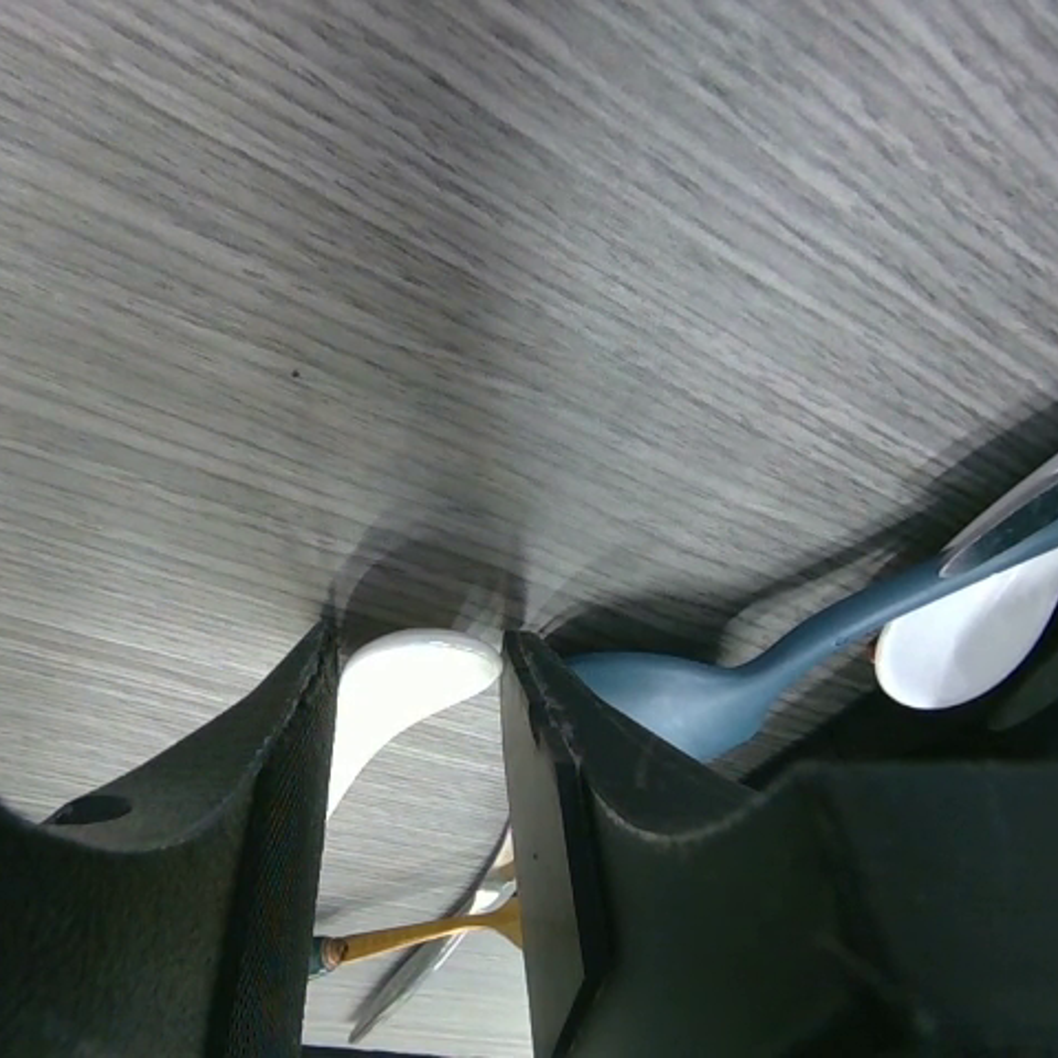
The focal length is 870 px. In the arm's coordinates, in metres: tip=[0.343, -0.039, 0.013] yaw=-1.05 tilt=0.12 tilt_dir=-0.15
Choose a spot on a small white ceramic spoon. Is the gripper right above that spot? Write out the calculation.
Small white ceramic spoon: at (402, 677)
Where the gripper would land: (425, 639)
Gap right in the image ≈ -0.004 m
Gap up in the image ≈ -0.005 m
Image right, in the arm's axes = (cos(yaw), sin(yaw)) = (cos(-1.05), sin(-1.05)) = (0.498, -0.867)
Image up, in the arm's axes = (-sin(yaw), cos(yaw)) = (0.867, 0.498)
Move = gap right · image right + gap up · image up = -0.004 · (0.498, -0.867) + (-0.005) · (0.867, 0.498) = (-0.006, 0.001) m
New position = tip + move = (0.343, -0.039) + (-0.006, 0.001) = (0.337, -0.038) m
Distance to move = √((-0.006)² + 0.001²) = 0.006 m
Lined up (within 0.02 m)? 0.006 < 0.02, so yes
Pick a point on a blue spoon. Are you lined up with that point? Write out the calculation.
Blue spoon: at (699, 706)
Where the gripper would land: (425, 639)
Gap right in the image ≈ 0.046 m
Gap up in the image ≈ -0.006 m
Image right, in the arm's axes = (cos(yaw), sin(yaw)) = (cos(-1.05), sin(-1.05)) = (0.498, -0.867)
Image up, in the arm's axes = (-sin(yaw), cos(yaw)) = (0.867, 0.498)
Move = gap right · image right + gap up · image up = 0.046 · (0.498, -0.867) + (-0.006) · (0.867, 0.498) = (0.018, -0.043) m
New position = tip + move = (0.343, -0.039) + (0.018, -0.043) = (0.361, -0.082) m
Distance to move = √(0.018² + (-0.043)²) = 0.047 m
Lined up (within 0.02 m)? 0.047 ≥ 0.02, so no
